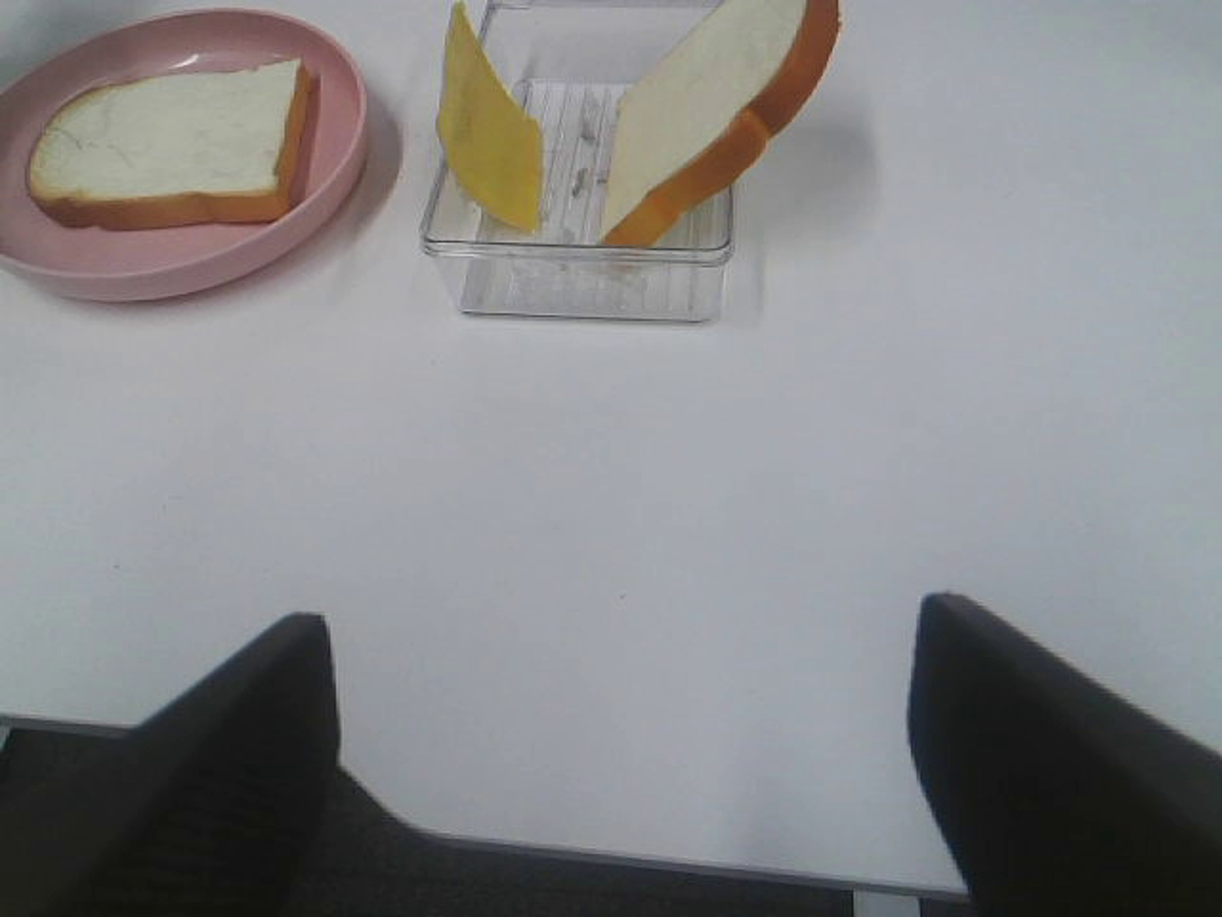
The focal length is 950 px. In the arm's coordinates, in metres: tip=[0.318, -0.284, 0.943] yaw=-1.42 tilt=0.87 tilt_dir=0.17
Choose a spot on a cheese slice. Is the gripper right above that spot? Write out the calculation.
Cheese slice: pixel (489, 138)
Where the gripper would land: (608, 846)
Offset right in the image ≈ -0.056 m
Offset up in the image ≈ 0.310 m
Image right, in the arm's axes = (cos(yaw), sin(yaw)) = (cos(-1.42), sin(-1.42)) = (0.150, -0.989)
Image up, in the arm's axes = (-sin(yaw), cos(yaw)) = (0.989, 0.150)
Move = offset right · image right + offset up · image up = -0.056 · (0.150, -0.989) + 0.310 · (0.989, 0.150) = (0.298, 0.102) m
Target = tip + move = (0.318, -0.284) + (0.298, 0.102) = (0.616, -0.182) m
Length of the move = √(0.298² + 0.102²) = 0.315 m
Lined up (within 0.02 m)? 0.315 ≥ 0.02, so no
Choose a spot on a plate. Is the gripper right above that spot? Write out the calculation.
Plate: pixel (90, 262)
Where the gripper would land: (608, 846)
Offset right in the image ≈ -0.249 m
Offset up in the image ≈ 0.264 m
Image right, in the arm's axes = (cos(yaw), sin(yaw)) = (cos(-1.42), sin(-1.42)) = (0.150, -0.989)
Image up, in the arm's axes = (-sin(yaw), cos(yaw)) = (0.989, 0.150)
Move = offset right · image right + offset up · image up = -0.249 · (0.150, -0.989) + 0.264 · (0.989, 0.150) = (0.224, 0.286) m
Target = tip + move = (0.318, -0.284) + (0.224, 0.286) = (0.542, 0.002) m
Length of the move = √(0.224² + 0.286²) = 0.363 m
Lined up (within 0.02 m)? 0.363 ≥ 0.02, so no
